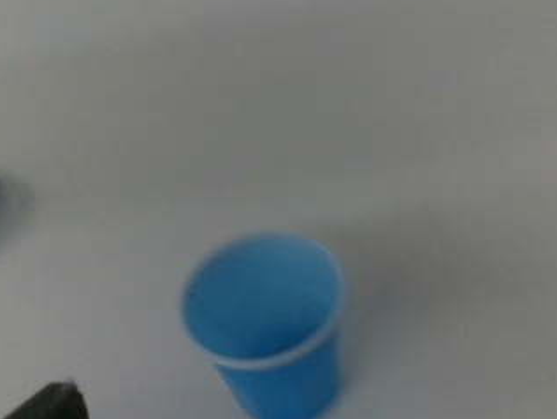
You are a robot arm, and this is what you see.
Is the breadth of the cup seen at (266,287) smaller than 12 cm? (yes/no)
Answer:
Yes.
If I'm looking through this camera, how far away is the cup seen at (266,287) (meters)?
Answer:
0.36 m.
